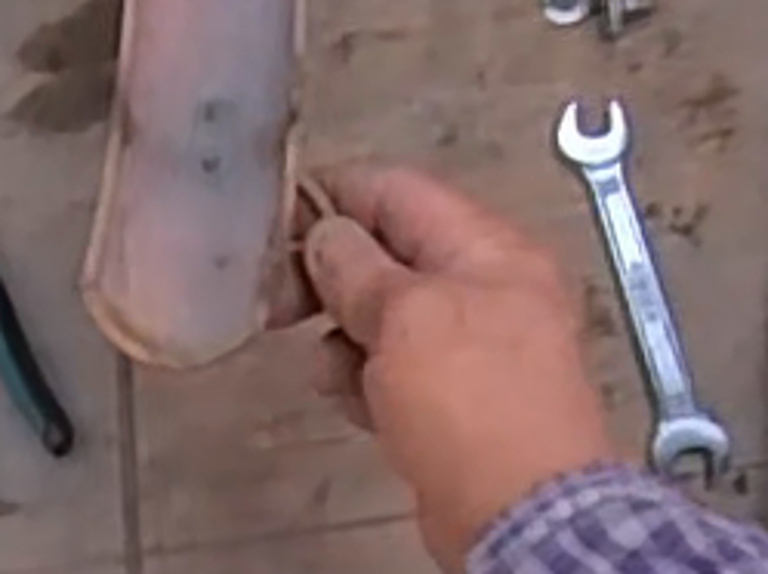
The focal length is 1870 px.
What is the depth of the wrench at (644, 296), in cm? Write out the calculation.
Opposite edges: (577, 101), (693, 479)
True size across the line of sight ~ 15.0 cm
Size in pixels = sqrt((693 - 577)**2 + (479 - 101)**2) = 395 px
Depth = focal length * true size / size in pixels = 1870 * 15.0 / 395 = 71.0 cm
